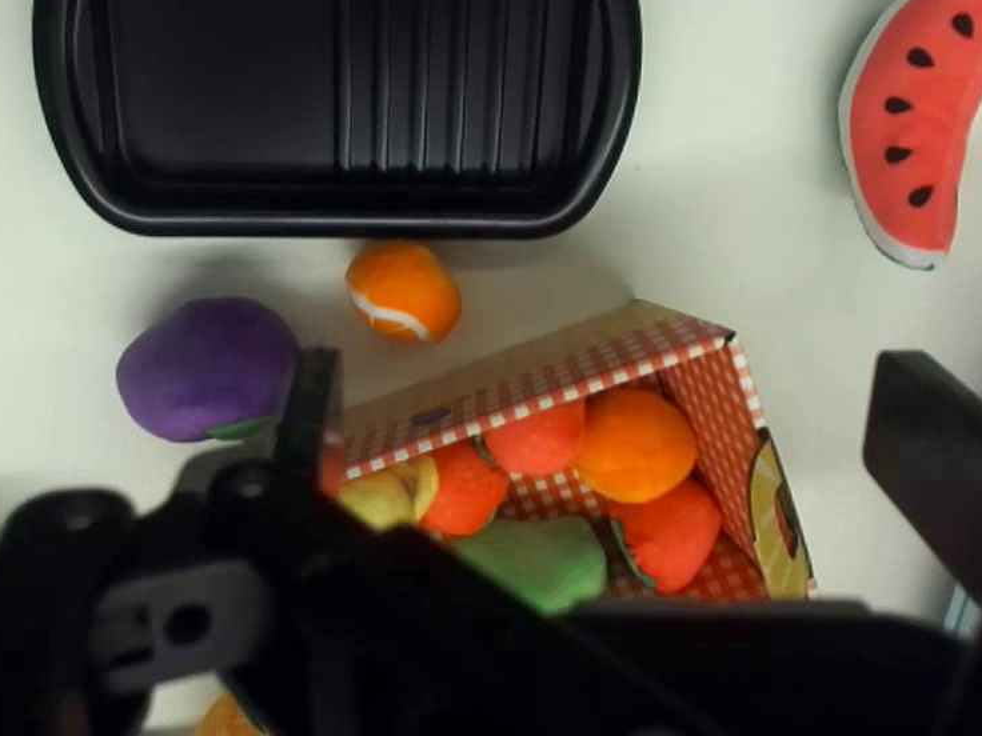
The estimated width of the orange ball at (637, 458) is 5.5 cm.
